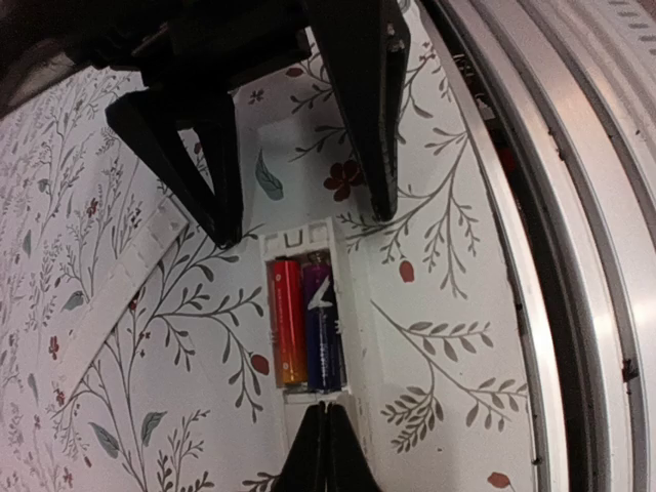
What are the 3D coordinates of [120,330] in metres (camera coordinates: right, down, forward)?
(-0.115, 0.050, 0.169)

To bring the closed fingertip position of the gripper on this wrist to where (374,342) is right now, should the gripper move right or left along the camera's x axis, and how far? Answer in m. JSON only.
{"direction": "right", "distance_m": 0.018}

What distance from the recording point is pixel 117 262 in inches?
7.12

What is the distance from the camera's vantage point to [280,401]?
10.8 cm

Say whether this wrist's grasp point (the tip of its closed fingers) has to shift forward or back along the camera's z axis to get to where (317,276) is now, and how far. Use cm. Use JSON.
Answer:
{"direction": "forward", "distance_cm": 2.2}

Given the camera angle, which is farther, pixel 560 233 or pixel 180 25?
pixel 560 233

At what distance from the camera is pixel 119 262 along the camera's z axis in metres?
0.180

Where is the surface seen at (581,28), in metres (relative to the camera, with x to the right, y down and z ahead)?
(0.140, -0.116, 0.130)

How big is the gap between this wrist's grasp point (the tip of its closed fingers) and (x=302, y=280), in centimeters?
4.7

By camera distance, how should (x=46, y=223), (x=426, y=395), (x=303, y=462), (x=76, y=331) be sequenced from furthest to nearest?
(x=46, y=223) > (x=76, y=331) > (x=426, y=395) > (x=303, y=462)

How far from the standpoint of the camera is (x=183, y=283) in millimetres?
162

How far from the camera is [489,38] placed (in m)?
0.148

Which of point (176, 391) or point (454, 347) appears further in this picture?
point (176, 391)

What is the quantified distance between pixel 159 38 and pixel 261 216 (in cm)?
8.9

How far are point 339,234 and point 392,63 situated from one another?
0.069m

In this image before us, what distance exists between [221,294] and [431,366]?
3.72 inches

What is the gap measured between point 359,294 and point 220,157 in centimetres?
8.7

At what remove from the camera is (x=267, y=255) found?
127 mm

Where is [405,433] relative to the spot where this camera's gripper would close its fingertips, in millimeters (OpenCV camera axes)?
(29, 17, 17)

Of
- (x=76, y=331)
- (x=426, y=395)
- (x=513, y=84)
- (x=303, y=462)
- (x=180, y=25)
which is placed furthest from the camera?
(x=76, y=331)

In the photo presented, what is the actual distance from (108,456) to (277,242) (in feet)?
0.541

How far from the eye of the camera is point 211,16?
8.8cm

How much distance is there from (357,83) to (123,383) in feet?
0.598

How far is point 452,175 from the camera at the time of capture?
135 millimetres

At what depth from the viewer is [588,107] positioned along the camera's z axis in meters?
0.120

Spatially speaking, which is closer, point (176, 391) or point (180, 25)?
point (180, 25)

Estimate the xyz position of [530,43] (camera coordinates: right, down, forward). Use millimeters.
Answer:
(105, -101, 139)
